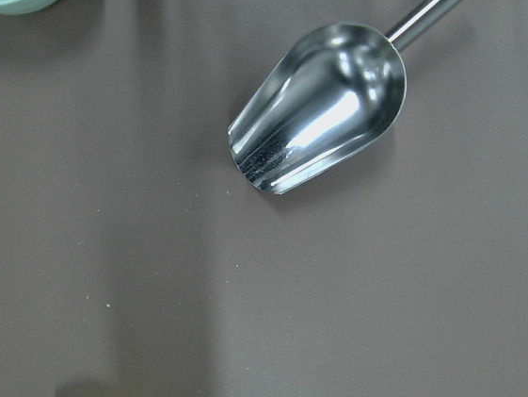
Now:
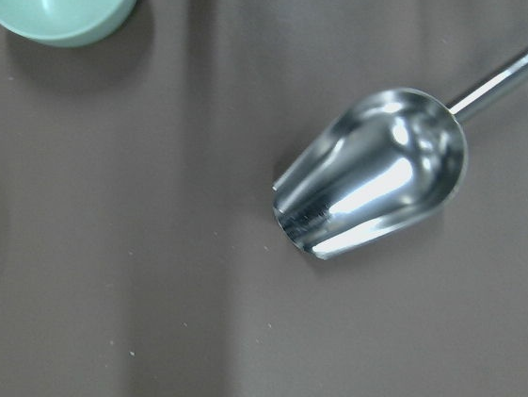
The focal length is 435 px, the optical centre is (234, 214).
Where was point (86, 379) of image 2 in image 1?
[66, 334]
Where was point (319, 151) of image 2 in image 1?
[268, 91]
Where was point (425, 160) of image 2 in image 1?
[371, 90]
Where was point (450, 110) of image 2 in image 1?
[389, 39]
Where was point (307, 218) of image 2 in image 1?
[263, 159]
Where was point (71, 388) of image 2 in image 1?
[53, 345]
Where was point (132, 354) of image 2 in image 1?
[108, 306]
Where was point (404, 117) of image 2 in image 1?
[346, 50]
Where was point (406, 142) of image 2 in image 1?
[351, 75]
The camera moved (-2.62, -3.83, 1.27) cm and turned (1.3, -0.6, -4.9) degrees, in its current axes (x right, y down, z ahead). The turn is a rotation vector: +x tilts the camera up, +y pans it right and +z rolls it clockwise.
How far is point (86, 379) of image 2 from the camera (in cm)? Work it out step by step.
In image 1: (66, 334)
Lens distortion: small
Corrected for the turn = (66, 334) rotated by (-1.3, 0.6, 4.9) degrees = (60, 329)
Disparity in y = 329 - 379 = -50 px
Pixels from centre = 329 - 214 = 115 px
Depth = (focal length * move down - pixels from centre * move ahead) / disparity = (435 * (-3.83) - 115 * 1.27) / (-50) = (-1666.05 - 146.05) / (-50) = -1812.1 / (-50) = 36.2 cm
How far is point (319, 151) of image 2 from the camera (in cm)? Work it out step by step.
In image 1: (268, 91)
Lens distortion: small
Corrected for the turn = (268, 91) rotated by (-1.3, 0.6, 4.9) degrees = (282, 105)
Disparity in y = 105 - 151 = -46 px
Pixels from centre = 105 - 214 = -109 px
Depth = (focal length * move down - pixels from centre * move ahead) / disparity = (435 * (-3.83) - (-109) * 1.27) / (-46) = (-1666.05 - (-138.43)) / (-46) = -1527.62 / (-46) = 33.2 cm
